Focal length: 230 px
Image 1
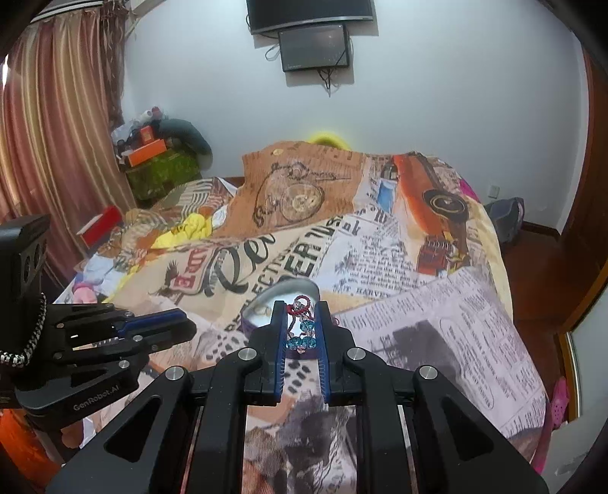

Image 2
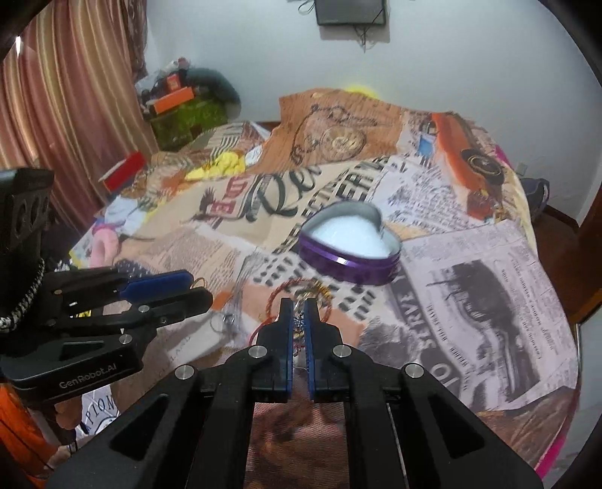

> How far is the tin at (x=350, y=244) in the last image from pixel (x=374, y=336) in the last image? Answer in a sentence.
distance from the tin at (x=350, y=244) in the last image to pixel (x=374, y=336) in the last image is roughly 3.8 in
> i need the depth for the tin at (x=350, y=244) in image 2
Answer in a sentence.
The distance from the camera to the tin at (x=350, y=244) in image 2 comes out to 9.0 in.
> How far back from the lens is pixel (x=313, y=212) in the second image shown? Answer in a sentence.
The distance between the lens and pixel (x=313, y=212) in the second image shown is 12.6 in.
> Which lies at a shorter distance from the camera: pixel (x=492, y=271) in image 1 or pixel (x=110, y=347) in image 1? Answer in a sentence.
Between pixel (x=110, y=347) in image 1 and pixel (x=492, y=271) in image 1, the nearer to the camera turns out to be pixel (x=110, y=347) in image 1.
